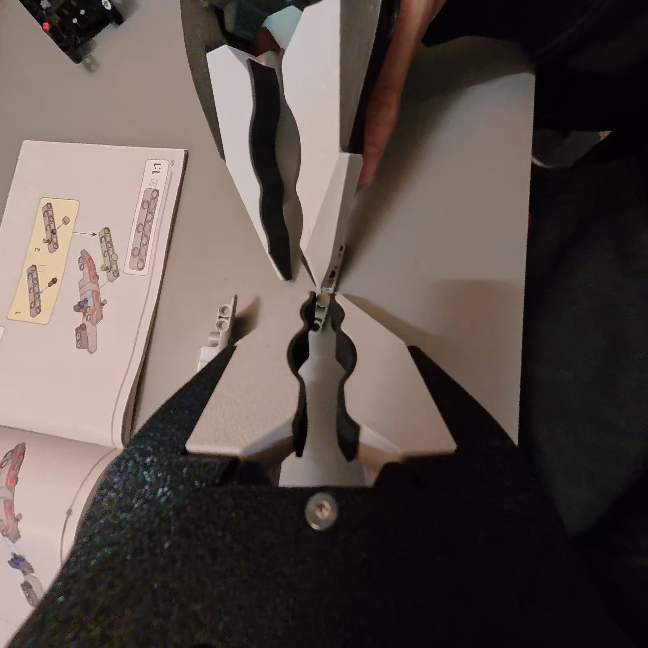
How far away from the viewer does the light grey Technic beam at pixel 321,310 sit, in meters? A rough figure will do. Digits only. 0.16
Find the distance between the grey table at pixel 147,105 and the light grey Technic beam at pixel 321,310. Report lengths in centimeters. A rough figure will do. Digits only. 19
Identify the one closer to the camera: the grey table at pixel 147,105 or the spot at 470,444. spot at 470,444
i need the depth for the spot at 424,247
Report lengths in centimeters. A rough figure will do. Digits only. 16
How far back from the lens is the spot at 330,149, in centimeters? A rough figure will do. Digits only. 10
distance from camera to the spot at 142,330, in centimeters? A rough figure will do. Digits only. 17
